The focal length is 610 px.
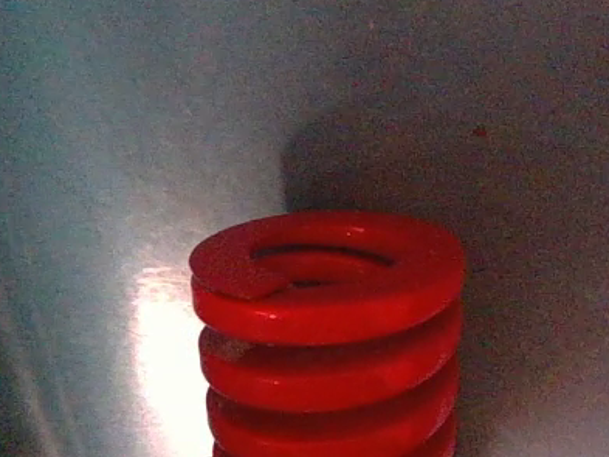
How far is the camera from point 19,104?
8.9cm

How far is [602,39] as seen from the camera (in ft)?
0.251

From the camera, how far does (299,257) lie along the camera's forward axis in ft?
0.253

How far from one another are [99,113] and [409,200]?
1.80 inches

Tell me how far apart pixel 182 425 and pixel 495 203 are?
63mm

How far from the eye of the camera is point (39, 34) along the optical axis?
0.086 metres

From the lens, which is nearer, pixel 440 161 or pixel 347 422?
pixel 347 422

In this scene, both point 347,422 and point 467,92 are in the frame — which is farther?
point 467,92

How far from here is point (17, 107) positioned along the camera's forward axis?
0.090 metres

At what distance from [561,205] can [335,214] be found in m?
0.033

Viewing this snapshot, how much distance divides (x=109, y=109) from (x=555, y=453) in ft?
0.289

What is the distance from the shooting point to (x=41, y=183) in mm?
92

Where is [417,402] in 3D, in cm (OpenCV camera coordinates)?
(1.2, 1.9, 6.3)

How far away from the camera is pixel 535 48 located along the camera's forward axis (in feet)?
0.257

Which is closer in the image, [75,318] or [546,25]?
[546,25]

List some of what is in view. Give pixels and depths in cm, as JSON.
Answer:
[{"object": "large red steel coil spring", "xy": [327, 408], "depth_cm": 5.7}]

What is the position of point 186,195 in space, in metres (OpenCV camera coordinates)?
(-0.017, -0.005, 0.090)

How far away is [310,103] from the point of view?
0.085m
